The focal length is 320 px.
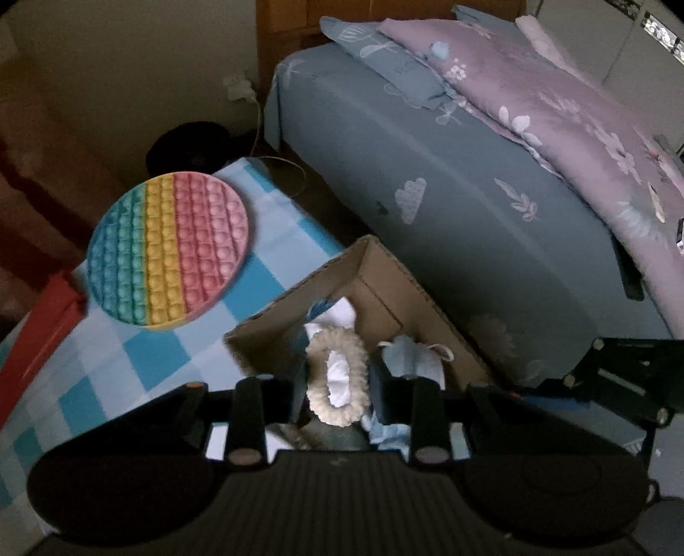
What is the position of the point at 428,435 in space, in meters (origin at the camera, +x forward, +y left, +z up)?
(0.065, -0.020, -0.034)

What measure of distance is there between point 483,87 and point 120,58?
92.1cm

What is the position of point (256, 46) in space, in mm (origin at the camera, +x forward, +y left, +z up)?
(746, 250, 736)

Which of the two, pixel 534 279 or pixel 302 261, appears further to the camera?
pixel 534 279

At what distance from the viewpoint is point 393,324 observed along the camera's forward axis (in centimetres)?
27.8

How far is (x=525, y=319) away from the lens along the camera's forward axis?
0.574 metres

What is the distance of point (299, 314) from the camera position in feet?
0.841

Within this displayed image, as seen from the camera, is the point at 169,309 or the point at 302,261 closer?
the point at 169,309

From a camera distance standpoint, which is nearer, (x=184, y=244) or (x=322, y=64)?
(x=184, y=244)

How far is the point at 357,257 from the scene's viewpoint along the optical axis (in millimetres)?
258

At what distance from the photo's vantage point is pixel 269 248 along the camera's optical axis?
31.2cm

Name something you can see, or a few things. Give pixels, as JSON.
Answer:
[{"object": "cream fluffy scrunchie", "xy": [338, 377]}]

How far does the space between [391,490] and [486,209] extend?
57.5 cm

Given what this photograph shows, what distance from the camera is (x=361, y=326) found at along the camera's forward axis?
10.85 inches

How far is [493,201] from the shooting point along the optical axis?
531 mm

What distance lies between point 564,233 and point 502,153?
223 mm

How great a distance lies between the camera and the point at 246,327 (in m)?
0.204

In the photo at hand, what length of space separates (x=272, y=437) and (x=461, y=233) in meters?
0.551
